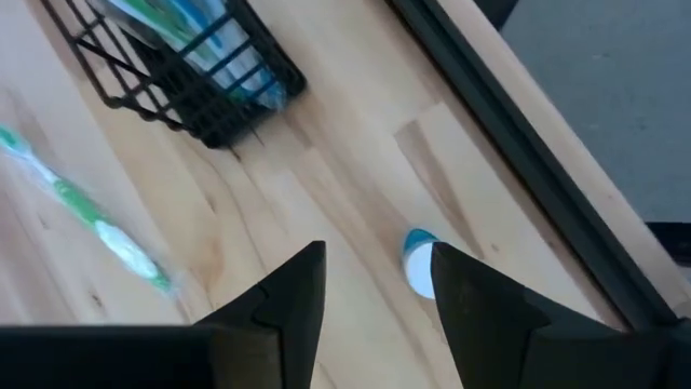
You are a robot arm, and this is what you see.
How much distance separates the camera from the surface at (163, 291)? Approximately 0.257 meters.
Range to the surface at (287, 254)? Approximately 0.245 meters.
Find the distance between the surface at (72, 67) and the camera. Approximately 0.276 meters.
